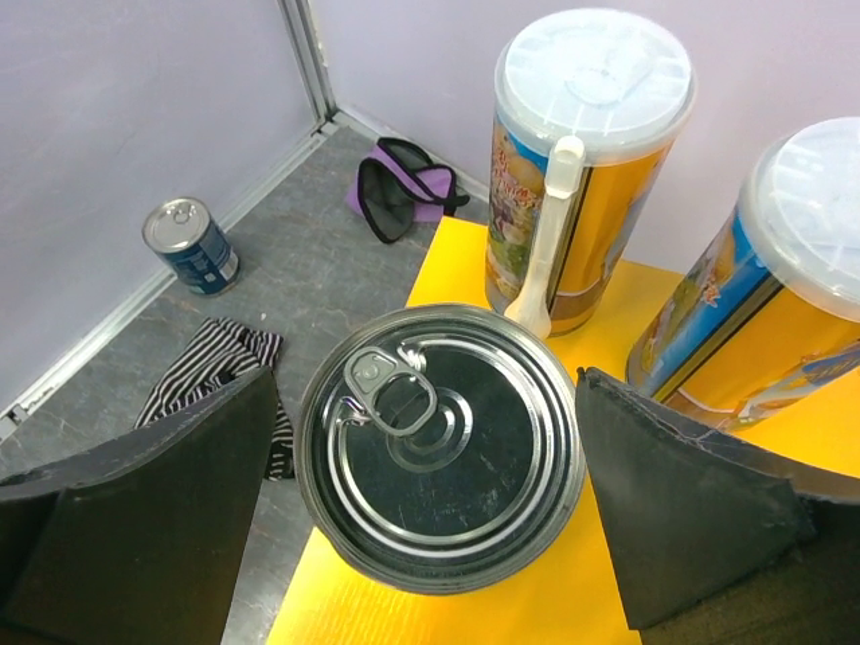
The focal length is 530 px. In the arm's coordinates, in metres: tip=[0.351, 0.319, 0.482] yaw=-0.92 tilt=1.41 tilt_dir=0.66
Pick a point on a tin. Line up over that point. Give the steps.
Tin: at (440, 462)
Spot straight below the gripper: (425, 392)
Offset right in the image ~ 0.004 m
Offset up in the image ~ -0.019 m
Image right, in the arm's axes = (cos(yaw), sin(yaw)) = (cos(-0.92), sin(-0.92)) = (0.606, -0.796)
Image up, in the arm's axes = (-sin(yaw), cos(yaw)) = (0.796, 0.606)
Move = offset right * image right + offset up * image up = 0.004 * (0.606, -0.796) + (-0.019) * (0.796, 0.606) = (-0.013, -0.015) m
New position = tip + move = (0.351, 0.319) + (-0.013, -0.015) = (0.338, 0.304) m
Length of the move = sqrt((-0.013)**2 + (-0.015)**2) = 0.01985 m
Lined up already (within 0.02 m)? 0.01985 < 0.02, so yes
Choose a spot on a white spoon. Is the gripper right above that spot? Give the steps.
White spoon: at (527, 309)
Spot straight below the gripper: (425, 392)
Offset right in the image ~ 0.043 m
Offset up in the image ~ 0.065 m
Image right, in the arm's axes = (cos(yaw), sin(yaw)) = (cos(-0.92), sin(-0.92)) = (0.606, -0.796)
Image up, in the arm's axes = (-sin(yaw), cos(yaw)) = (0.796, 0.606)
Move = offset right * image right + offset up * image up = 0.043 * (0.606, -0.796) + 0.065 * (0.796, 0.606) = (0.078, 0.005) m
New position = tip + move = (0.351, 0.319) + (0.078, 0.005) = (0.429, 0.324) m
Length of the move = sqrt(0.078**2 + 0.005**2) = 0.078 m
Lined up (within 0.02 m)? 0.078 >= 0.02, so no
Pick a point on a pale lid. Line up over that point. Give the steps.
Pale lid: at (595, 74)
Spot straight below the gripper: (425, 392)
Offset right in the image ~ 0.058 m
Offset up in the image ~ 0.094 m
Image right, in the arm's axes = (cos(yaw), sin(yaw)) = (cos(-0.92), sin(-0.92)) = (0.606, -0.796)
Image up, in the arm's axes = (-sin(yaw), cos(yaw)) = (0.796, 0.606)
Move = offset right * image right + offset up * image up = 0.058 * (0.606, -0.796) + 0.094 * (0.796, 0.606) = (0.110, 0.011) m
New position = tip + move = (0.351, 0.319) + (0.110, 0.011) = (0.461, 0.330) m
Length of the move = sqrt(0.110**2 + 0.011**2) = 0.111 m
Lined up already (within 0.02 m)? 0.111 >= 0.02, so no
